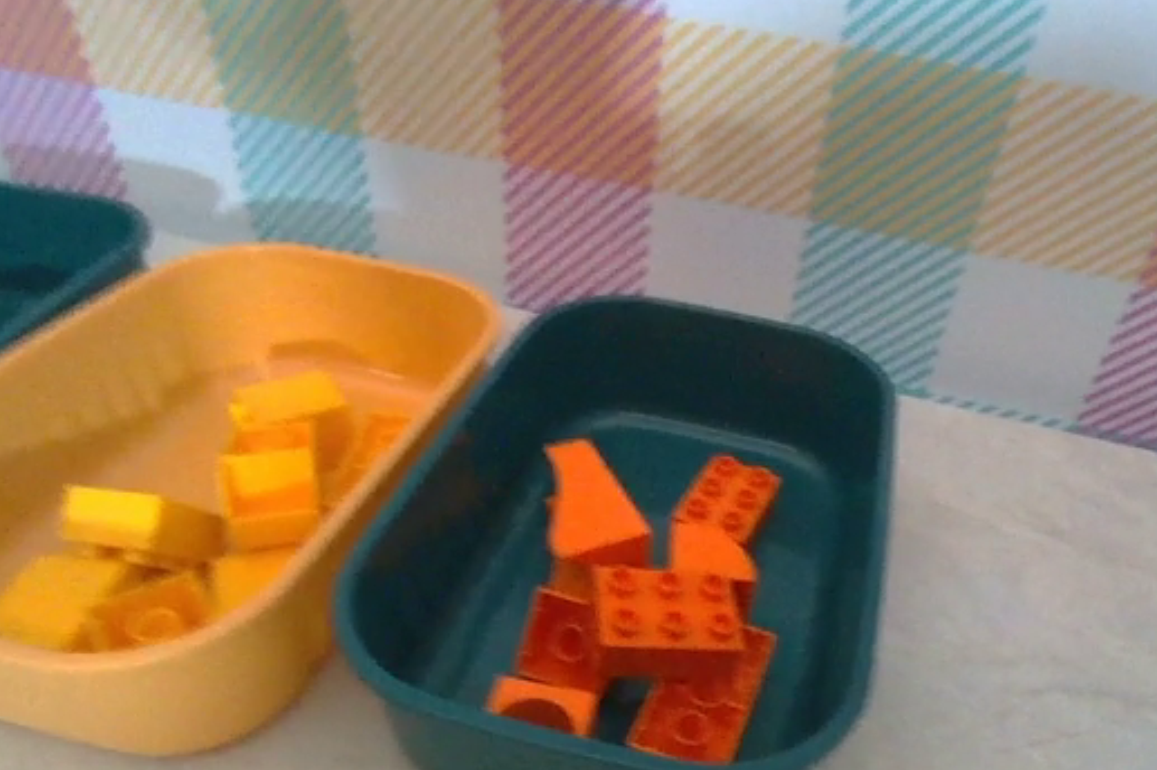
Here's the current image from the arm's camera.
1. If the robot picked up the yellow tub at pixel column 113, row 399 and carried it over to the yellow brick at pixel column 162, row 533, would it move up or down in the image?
down
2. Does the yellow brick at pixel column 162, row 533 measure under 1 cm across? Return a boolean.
false
